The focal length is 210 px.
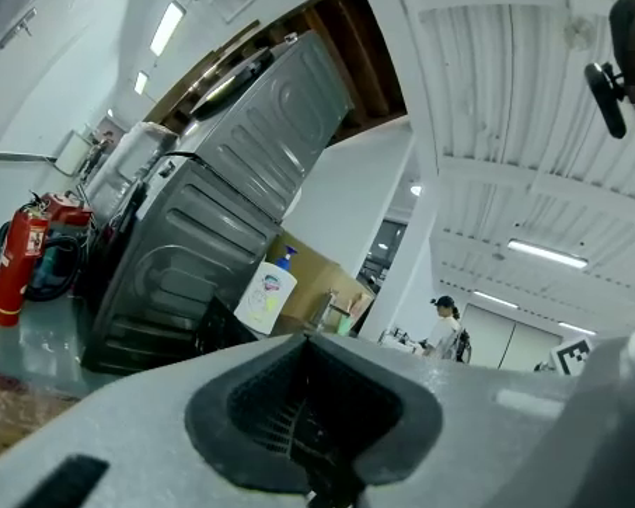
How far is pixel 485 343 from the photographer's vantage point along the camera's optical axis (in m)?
4.169

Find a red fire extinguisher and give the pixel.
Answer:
(13, 263)

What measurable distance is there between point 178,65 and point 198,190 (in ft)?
10.758

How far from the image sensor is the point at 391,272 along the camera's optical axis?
2.294 m

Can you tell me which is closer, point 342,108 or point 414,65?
point 342,108

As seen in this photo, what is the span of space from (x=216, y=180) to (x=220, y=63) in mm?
1578

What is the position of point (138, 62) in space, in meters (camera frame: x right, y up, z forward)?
(-3.028, 3.150, 1.964)

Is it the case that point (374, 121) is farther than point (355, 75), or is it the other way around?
point (374, 121)

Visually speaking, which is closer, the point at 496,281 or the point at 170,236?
the point at 170,236

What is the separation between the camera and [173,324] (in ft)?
2.299

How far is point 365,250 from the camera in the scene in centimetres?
163.1

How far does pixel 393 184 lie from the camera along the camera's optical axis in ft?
5.556

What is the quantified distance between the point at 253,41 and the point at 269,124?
4.031 ft

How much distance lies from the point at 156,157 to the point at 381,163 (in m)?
1.804

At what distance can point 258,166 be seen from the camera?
75.4 centimetres

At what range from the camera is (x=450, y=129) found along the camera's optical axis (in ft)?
5.747

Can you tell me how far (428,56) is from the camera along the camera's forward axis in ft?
3.588

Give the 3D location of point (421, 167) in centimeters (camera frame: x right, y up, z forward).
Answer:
(119.9, 95.9, 216.4)
